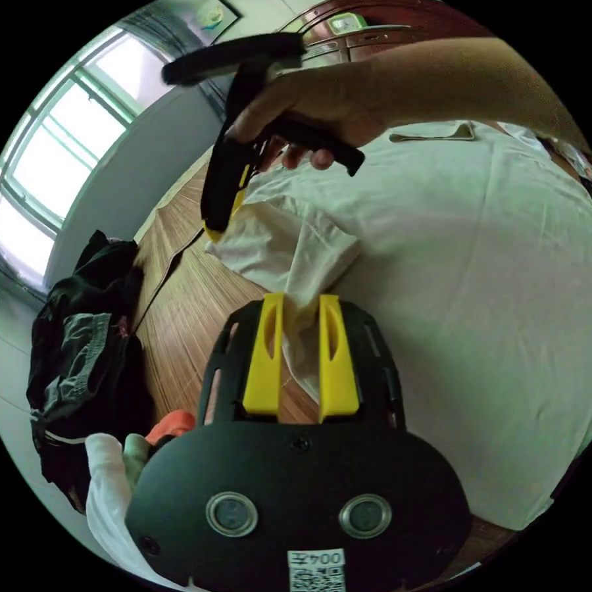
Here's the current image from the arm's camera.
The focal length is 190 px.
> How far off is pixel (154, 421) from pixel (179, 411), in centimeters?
21 centimetres
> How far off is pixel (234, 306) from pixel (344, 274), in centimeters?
16 centimetres
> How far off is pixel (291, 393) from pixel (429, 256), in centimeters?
21 centimetres
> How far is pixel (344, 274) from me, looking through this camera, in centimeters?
20 centimetres
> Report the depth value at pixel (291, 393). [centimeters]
17 centimetres
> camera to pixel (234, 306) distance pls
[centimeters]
26 centimetres
